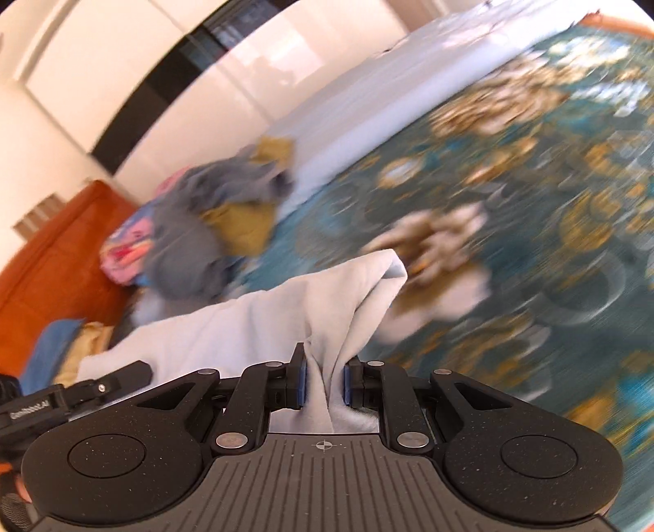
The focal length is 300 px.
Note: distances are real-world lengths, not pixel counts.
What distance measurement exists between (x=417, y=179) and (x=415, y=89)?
0.802 feet

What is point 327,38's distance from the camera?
1.374m

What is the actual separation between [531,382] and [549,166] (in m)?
0.219

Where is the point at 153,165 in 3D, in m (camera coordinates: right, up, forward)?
(-1.128, 0.765, 1.701)

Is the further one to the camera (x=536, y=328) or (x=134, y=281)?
(x=134, y=281)

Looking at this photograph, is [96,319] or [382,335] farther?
[96,319]

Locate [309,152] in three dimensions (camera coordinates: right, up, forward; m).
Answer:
(-0.028, 0.254, 0.570)

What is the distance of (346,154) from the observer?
517 mm

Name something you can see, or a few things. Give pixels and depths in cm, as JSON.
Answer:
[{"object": "orange headboard", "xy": [61, 246], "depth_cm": 103.1}]

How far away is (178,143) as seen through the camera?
1.652m

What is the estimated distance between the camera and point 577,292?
0.159 meters

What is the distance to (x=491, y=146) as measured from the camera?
311mm

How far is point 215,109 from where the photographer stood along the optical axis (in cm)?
156.6

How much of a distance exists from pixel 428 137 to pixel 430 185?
0.451 ft

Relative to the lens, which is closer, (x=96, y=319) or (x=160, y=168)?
(x=96, y=319)

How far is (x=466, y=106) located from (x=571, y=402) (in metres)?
0.465

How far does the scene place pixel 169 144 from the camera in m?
1.642

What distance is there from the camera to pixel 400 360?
0.759 ft
